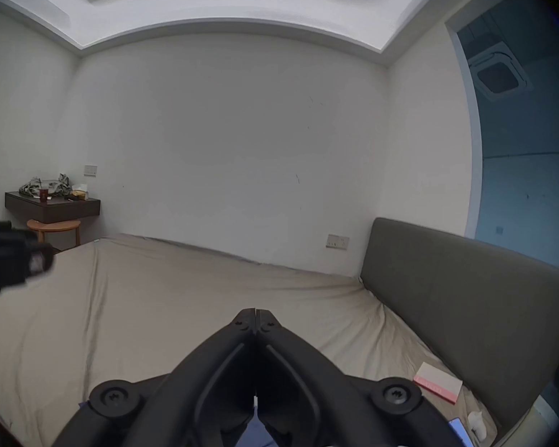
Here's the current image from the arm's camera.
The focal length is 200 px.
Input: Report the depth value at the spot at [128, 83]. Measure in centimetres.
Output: roughly 120 cm
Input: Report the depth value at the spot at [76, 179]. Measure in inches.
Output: roughly 49 in
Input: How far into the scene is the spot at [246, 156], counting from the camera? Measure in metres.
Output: roughly 1.40 m
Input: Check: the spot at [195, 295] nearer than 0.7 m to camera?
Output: no
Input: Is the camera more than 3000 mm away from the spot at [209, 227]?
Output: no
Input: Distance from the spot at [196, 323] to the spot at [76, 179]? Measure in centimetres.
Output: roughly 191 cm
